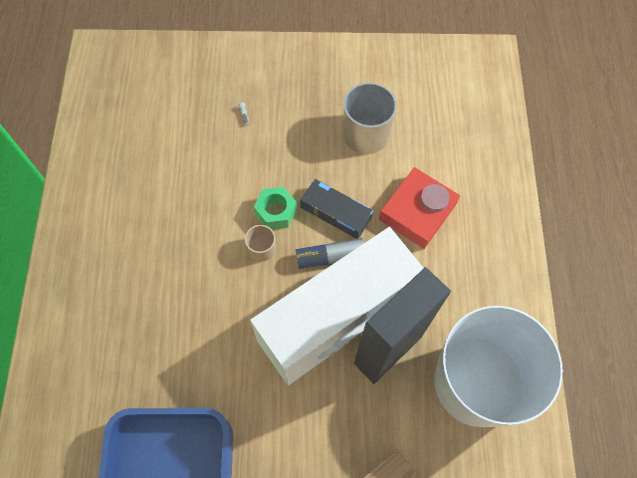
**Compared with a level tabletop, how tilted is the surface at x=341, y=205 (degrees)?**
approximately 0°

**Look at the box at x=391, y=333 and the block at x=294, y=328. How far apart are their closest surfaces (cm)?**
approximately 1.0 centimetres

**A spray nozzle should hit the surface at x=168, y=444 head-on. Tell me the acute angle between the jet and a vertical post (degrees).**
approximately 0°

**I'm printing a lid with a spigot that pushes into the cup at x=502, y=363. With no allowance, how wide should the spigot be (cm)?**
approximately 9.7 centimetres

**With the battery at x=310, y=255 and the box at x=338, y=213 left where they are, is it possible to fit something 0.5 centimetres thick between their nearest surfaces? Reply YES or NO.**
NO

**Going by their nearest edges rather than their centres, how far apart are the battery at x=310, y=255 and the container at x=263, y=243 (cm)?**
approximately 2.1 centimetres

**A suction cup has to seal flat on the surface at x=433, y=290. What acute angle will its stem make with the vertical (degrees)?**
approximately 0°

